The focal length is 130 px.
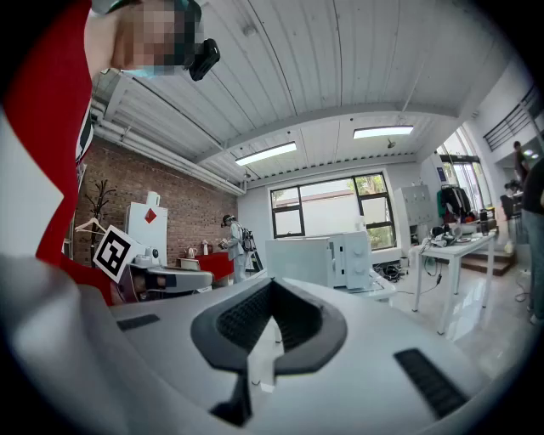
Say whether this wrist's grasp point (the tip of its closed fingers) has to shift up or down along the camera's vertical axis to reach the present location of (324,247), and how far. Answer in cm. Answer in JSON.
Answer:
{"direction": "down", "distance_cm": 3.4}

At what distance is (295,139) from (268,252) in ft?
8.10

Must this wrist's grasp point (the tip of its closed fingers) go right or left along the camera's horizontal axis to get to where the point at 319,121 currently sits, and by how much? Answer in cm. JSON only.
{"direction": "right", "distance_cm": 70.7}

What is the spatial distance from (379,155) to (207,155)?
4.31 meters

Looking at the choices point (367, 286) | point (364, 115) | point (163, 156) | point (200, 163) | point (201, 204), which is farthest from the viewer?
point (201, 204)

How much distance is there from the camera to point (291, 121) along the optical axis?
176.0 cm

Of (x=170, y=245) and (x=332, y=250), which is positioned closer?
(x=332, y=250)

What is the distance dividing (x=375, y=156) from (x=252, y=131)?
329.5 cm

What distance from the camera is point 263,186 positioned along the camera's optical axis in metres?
4.04

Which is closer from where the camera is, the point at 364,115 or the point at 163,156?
the point at 364,115

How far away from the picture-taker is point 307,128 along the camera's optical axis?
2.04m

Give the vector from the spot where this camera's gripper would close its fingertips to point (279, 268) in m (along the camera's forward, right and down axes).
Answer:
(0.405, 0.032, 0.170)

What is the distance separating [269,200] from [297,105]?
8.888ft

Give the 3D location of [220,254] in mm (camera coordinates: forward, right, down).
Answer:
(2682, -1174, 868)

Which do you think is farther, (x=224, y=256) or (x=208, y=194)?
(x=208, y=194)

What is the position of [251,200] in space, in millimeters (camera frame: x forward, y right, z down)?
(4142, -722, -508)

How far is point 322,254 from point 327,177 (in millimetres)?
3622

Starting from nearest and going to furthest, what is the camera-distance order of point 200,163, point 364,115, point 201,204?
point 364,115, point 200,163, point 201,204

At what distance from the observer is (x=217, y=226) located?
3.27m

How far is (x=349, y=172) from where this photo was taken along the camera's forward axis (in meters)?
3.18

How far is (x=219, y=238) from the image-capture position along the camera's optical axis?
3.28m

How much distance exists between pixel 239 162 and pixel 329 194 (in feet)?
8.47

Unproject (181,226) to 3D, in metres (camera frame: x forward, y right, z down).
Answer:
(2.303, -1.878, 0.222)

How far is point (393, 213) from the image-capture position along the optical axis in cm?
274.5

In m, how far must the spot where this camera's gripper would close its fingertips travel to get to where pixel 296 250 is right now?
0.33

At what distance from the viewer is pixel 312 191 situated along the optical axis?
3678mm

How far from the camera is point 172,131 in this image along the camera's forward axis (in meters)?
1.65
